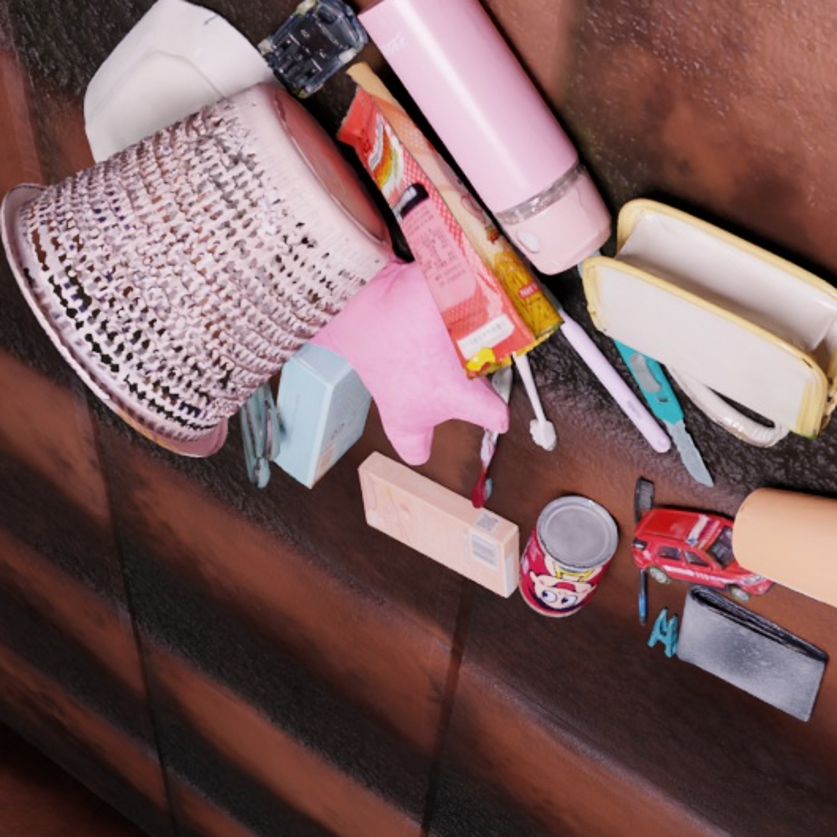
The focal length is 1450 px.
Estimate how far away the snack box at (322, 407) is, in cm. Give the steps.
Edges: (311, 343), (311, 488)
Real span ≈ 12.1 cm
Span in pixels = 488 - 343 = 145 px
Depth = focal length × real span / span in pixels = 1450 × 12.1 / 145 = 121.0 cm
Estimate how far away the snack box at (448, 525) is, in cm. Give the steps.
Edges: (359, 479), (519, 565)
Real span ≈ 16.2 cm
Span in pixels = √((519 - 359)² + (565 - 479)²) = 182 px
Depth = focal length × real span / span in pixels = 1450 × 16.2 / 182 = 129.1 cm
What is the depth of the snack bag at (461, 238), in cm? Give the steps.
Edges: (359, 63), (520, 357)
Real span ≈ 22.1 cm
Span in pixels = √((520 - 359)² + (357 - 63)²) = 335 px
Depth = focal length × real span / span in pixels = 1450 × 22.1 / 335 = 95.7 cm
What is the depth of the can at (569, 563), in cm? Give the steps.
Edges: (594, 501), (536, 613)
Real span ≈ 10.2 cm
Span in pixels = √((594 - 536)² + (613 - 501)²) = 126 px
Depth = focal length × real span / span in pixels = 1450 × 10.2 / 126 = 117.4 cm
